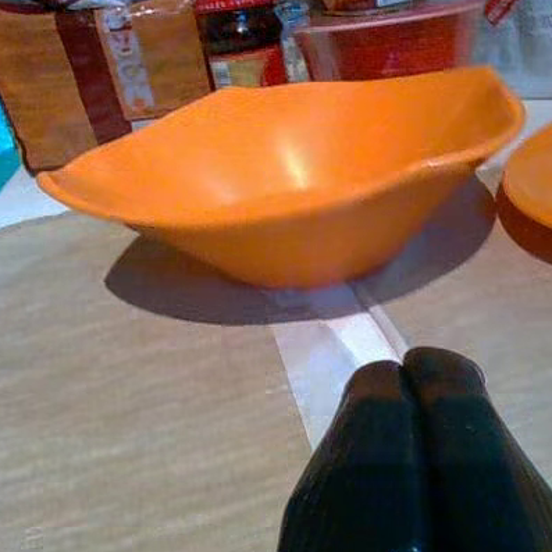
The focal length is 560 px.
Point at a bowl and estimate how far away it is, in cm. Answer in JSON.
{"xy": [296, 184], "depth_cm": 29.2}
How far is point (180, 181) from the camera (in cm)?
26.8
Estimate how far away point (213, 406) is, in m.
0.173
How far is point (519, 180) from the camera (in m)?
0.262
